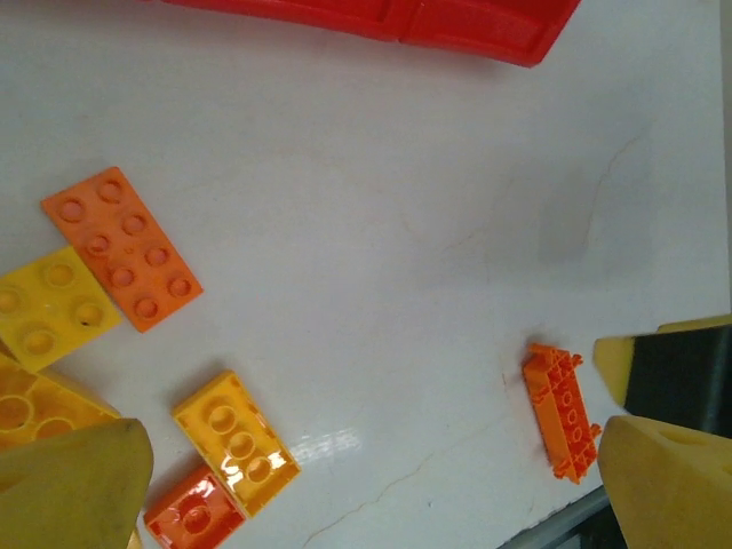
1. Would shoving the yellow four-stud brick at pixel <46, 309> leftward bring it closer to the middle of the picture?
No.
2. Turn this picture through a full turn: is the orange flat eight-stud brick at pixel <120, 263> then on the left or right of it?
Left.
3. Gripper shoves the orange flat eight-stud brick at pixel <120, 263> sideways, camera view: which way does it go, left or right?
Left.
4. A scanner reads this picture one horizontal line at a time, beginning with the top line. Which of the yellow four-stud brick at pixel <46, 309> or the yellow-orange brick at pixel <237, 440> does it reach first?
The yellow four-stud brick.
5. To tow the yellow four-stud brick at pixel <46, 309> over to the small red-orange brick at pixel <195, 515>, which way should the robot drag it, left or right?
Right.
